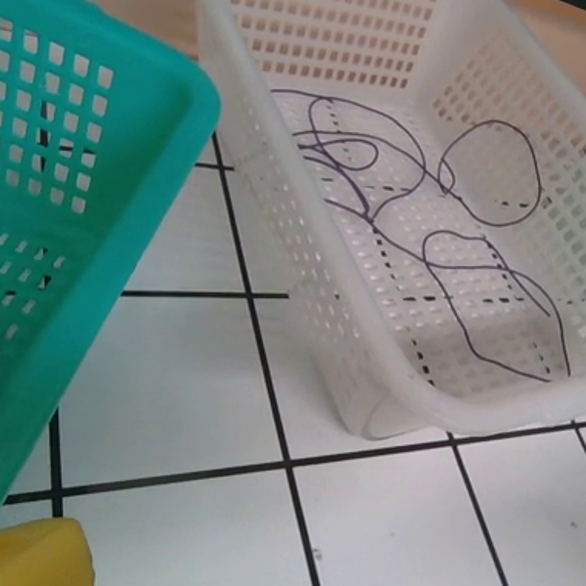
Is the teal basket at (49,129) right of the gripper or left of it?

Left.

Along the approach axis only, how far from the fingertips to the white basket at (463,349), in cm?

26.8 cm.

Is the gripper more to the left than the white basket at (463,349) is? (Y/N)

Y.

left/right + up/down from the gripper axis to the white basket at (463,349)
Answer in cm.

5.0 cm to the right, 11.1 cm down.

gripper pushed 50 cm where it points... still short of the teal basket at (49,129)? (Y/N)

N.

